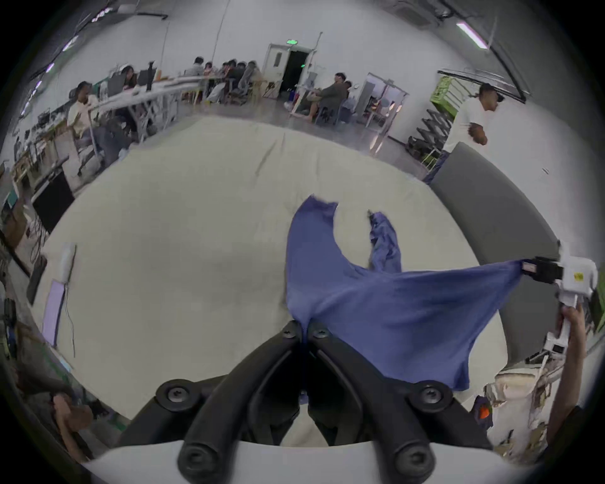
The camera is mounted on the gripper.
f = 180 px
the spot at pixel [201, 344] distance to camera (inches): 9.6
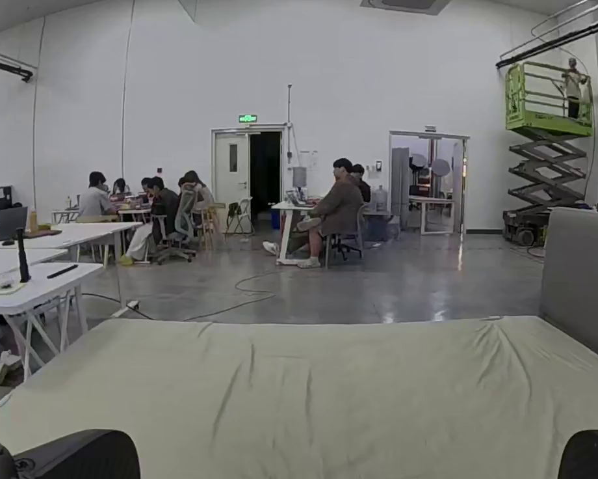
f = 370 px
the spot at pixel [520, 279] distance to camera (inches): 150.1
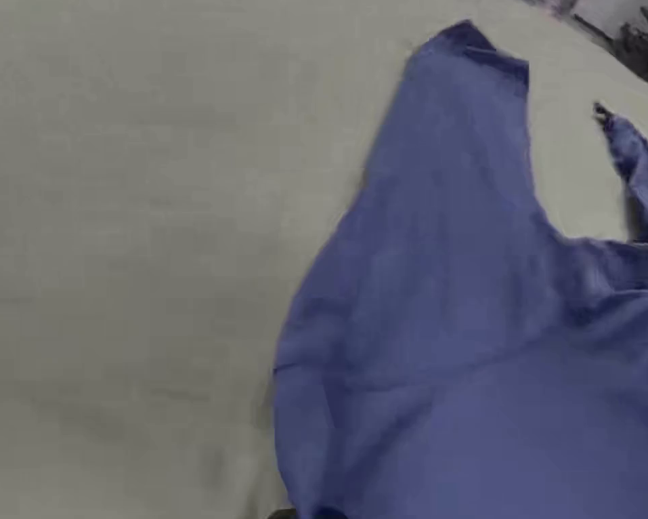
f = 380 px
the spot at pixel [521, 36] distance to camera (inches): 21.6
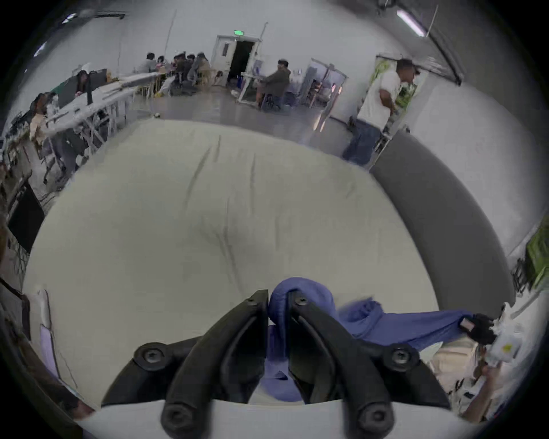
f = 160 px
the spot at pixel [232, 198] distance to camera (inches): 22.3
